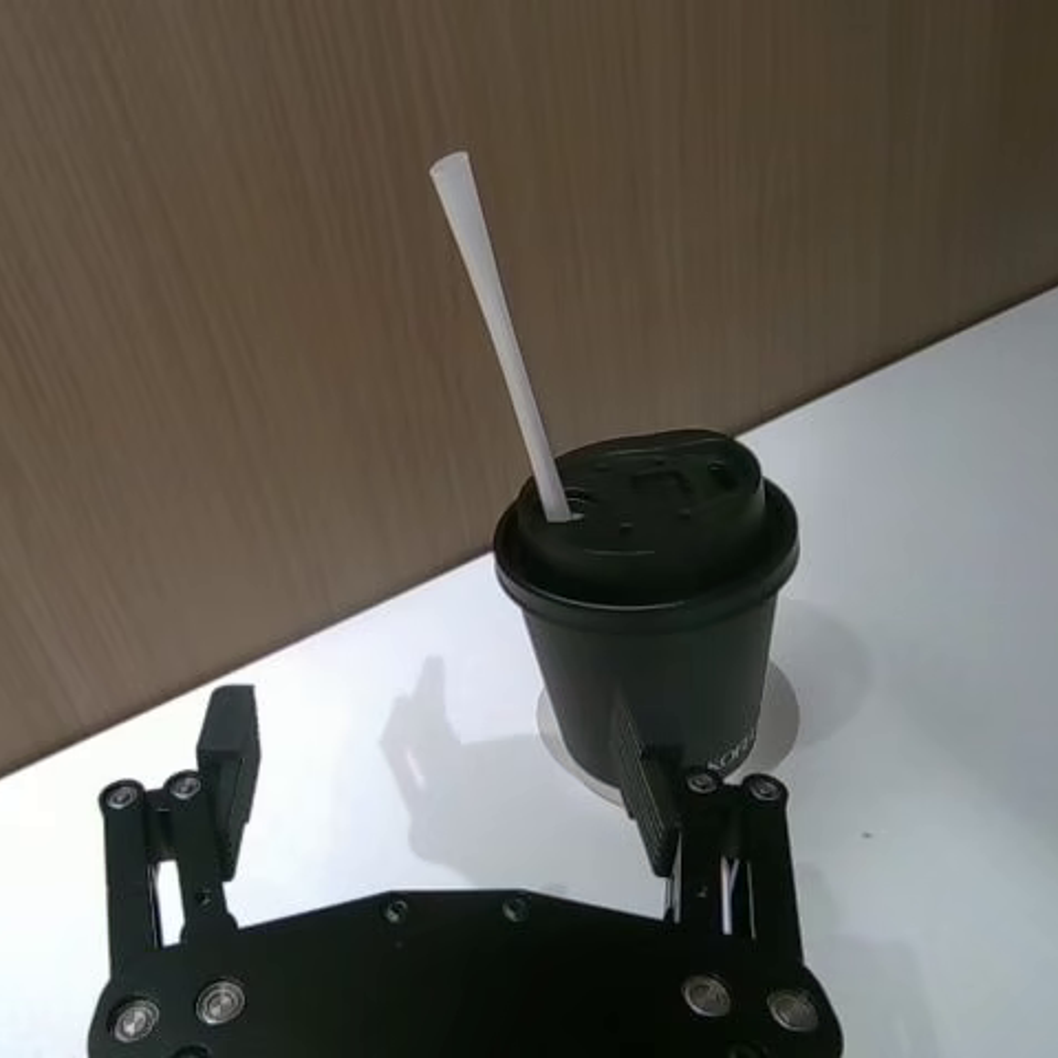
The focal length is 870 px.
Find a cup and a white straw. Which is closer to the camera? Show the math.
Cup: pixel (644, 596), depth ≈ 23.3 cm
White straw: pixel (455, 181), depth ≈ 17.7 cm
Depths: 17.7 < 23.3
Closer: white straw
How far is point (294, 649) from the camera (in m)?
0.409
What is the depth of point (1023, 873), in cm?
24.7
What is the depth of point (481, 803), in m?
0.308
